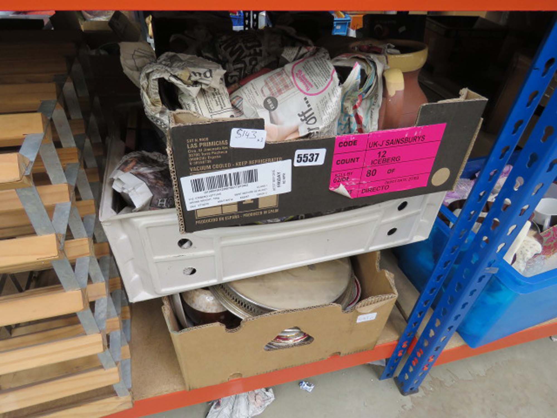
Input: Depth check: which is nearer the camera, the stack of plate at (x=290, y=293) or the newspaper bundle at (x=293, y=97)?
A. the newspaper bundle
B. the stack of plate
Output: A
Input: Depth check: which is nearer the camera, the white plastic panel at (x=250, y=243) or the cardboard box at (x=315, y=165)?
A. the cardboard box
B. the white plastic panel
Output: A
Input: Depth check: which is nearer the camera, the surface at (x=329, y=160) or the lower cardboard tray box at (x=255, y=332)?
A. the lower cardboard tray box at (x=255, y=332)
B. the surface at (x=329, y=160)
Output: B
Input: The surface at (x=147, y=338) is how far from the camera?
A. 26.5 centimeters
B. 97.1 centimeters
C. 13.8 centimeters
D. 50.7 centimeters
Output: B
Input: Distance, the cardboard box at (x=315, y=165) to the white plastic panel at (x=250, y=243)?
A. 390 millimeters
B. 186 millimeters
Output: B
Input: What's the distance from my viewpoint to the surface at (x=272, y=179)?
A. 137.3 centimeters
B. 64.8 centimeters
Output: B
